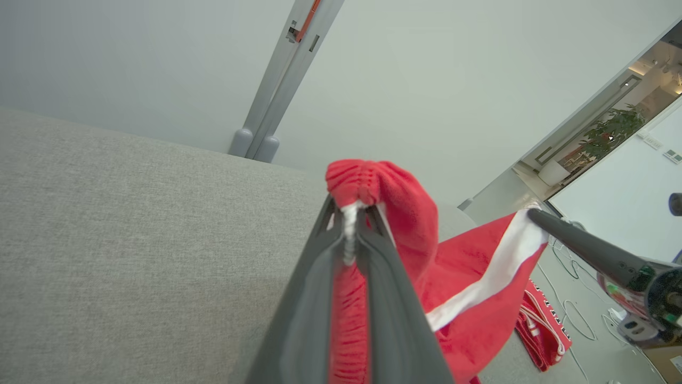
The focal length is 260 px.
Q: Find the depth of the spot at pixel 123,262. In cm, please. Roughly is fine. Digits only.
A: 19
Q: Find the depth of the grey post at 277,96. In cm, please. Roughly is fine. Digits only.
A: 59
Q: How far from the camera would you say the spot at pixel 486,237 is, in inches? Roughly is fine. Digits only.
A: 9
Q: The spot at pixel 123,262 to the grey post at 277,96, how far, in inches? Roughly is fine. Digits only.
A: 19
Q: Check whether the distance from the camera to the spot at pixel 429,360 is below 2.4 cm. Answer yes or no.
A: No
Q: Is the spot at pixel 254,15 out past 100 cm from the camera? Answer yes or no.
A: No
